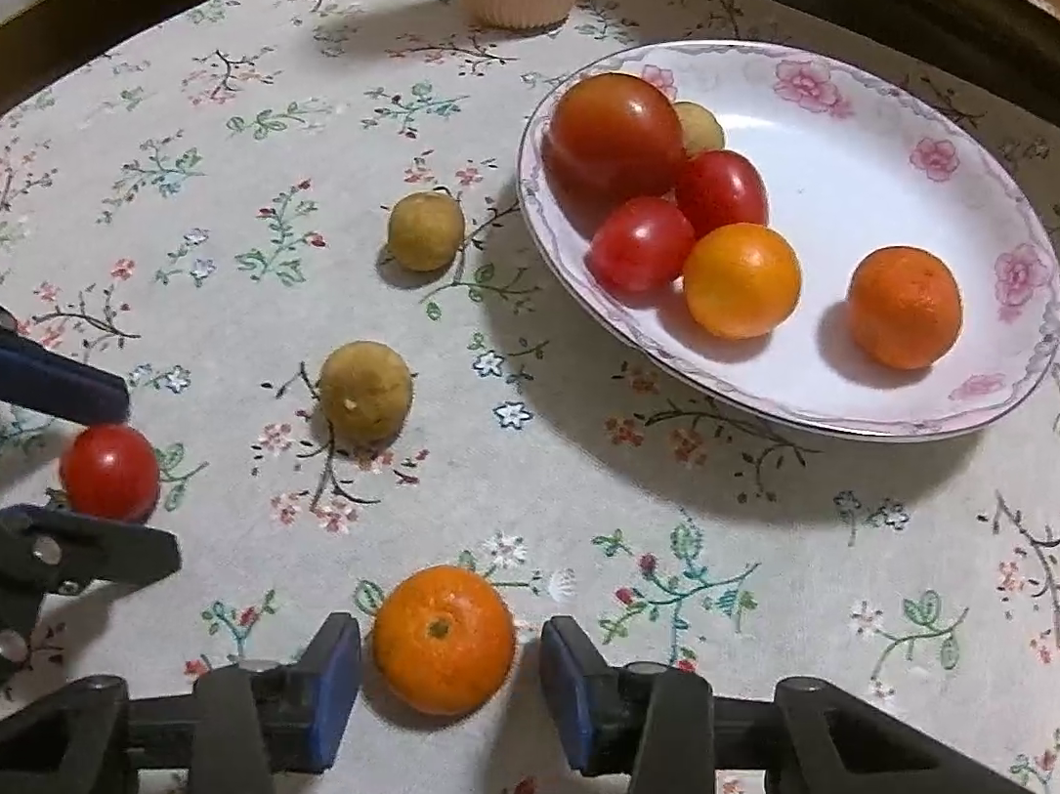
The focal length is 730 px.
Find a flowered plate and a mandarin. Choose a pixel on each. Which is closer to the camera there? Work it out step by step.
Flowered plate: at (920, 109), depth ≈ 21.3 cm
Mandarin: at (444, 639), depth ≈ 14.1 cm
Depths: 14.1 < 21.3
Answer: mandarin
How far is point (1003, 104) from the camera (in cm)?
20.9
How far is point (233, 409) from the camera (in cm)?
21.2
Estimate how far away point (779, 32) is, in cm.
27.2
